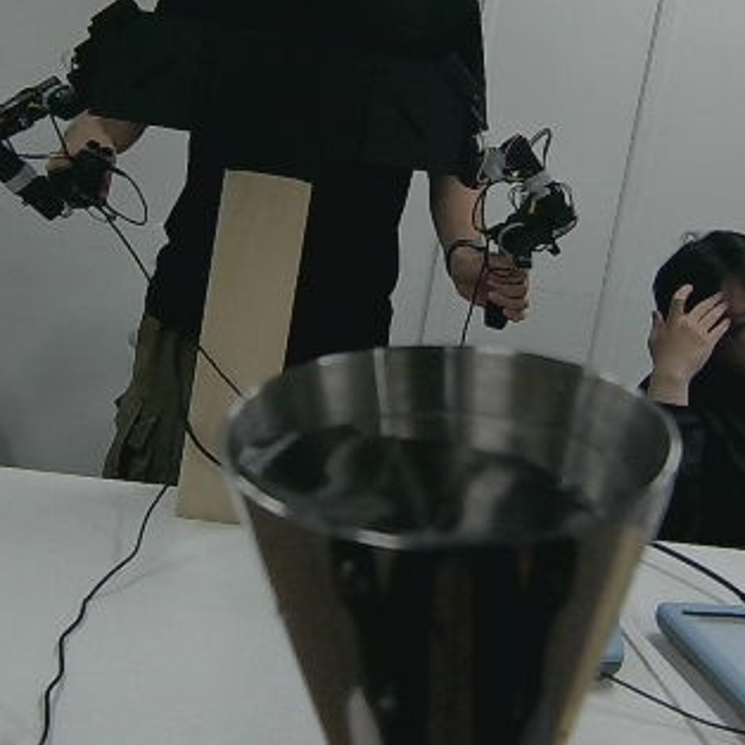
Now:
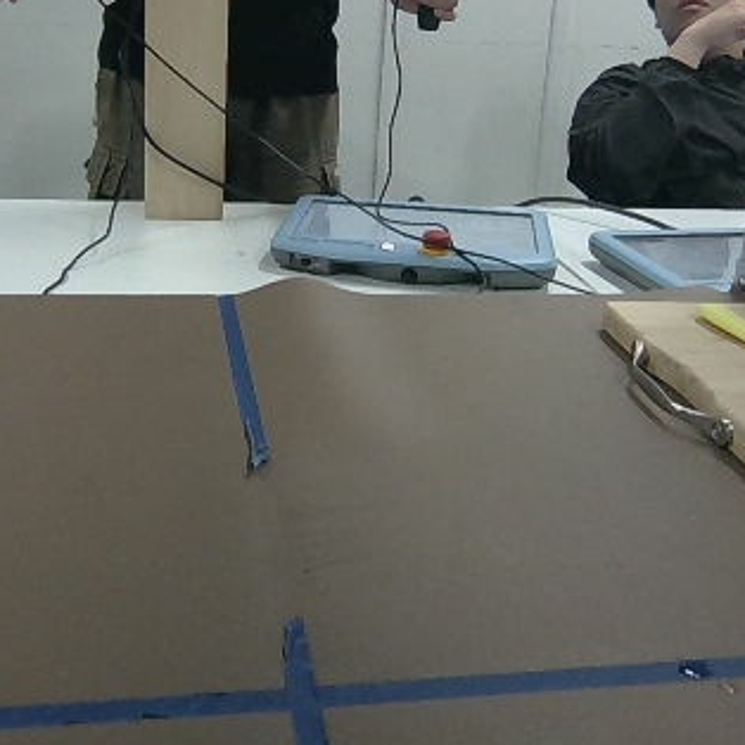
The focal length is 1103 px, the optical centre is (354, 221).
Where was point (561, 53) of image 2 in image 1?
[613, 302]
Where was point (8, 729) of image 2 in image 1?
out of view
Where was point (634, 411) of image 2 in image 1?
out of view
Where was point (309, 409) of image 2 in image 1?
out of view
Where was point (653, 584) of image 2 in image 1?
out of view
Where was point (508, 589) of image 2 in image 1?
out of view
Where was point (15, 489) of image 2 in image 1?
out of view
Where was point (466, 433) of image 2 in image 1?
out of view
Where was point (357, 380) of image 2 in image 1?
out of view
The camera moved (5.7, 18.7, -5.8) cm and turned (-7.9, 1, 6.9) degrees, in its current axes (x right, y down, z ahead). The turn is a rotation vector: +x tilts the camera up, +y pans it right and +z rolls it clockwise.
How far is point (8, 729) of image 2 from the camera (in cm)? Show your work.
In image 1: out of view, so can't triangulate
Depth ≈ 32.9 cm
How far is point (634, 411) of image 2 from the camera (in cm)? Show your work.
In image 1: out of view, so can't triangulate
Depth ≈ 58.7 cm
